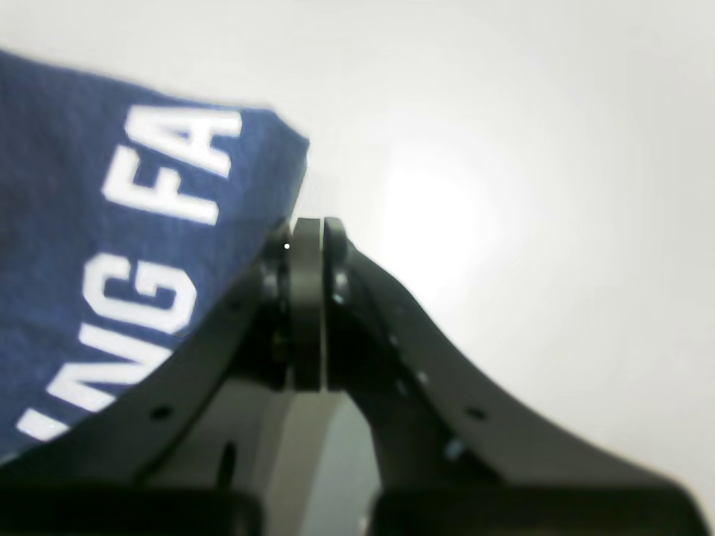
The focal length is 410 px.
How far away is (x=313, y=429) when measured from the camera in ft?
0.527

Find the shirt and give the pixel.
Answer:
(13,260)

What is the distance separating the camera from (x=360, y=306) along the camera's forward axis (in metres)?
0.086

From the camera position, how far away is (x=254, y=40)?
6.87 inches

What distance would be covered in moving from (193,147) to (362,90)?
7.6cm

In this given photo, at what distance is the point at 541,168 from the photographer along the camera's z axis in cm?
16.9

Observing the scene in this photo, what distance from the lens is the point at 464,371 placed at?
0.224 ft

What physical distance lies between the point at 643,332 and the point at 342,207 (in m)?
0.129

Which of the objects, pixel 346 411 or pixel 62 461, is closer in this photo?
pixel 62 461

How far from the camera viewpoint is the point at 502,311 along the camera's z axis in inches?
6.50

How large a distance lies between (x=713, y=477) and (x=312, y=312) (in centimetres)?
17.8

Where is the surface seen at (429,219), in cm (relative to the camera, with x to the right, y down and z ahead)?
(2.9, -2.0, 16.8)

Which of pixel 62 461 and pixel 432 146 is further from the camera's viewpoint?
pixel 432 146

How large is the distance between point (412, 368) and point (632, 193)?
0.149 meters

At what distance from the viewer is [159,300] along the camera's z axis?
5.45 inches

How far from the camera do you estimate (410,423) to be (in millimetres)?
69

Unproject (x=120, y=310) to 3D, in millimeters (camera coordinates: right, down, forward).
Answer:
(-83, 15, 139)
